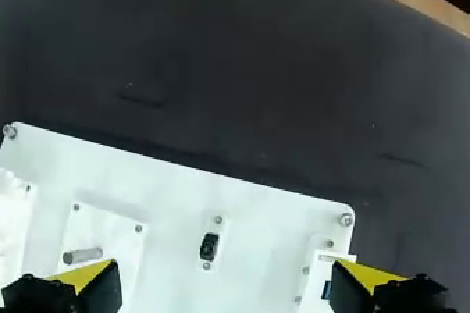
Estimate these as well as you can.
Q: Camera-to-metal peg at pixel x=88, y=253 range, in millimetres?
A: Approximately 160 mm.
